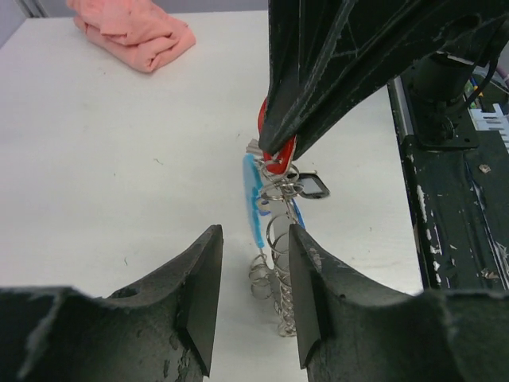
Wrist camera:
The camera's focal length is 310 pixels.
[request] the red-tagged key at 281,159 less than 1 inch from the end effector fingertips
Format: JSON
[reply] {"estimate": false}
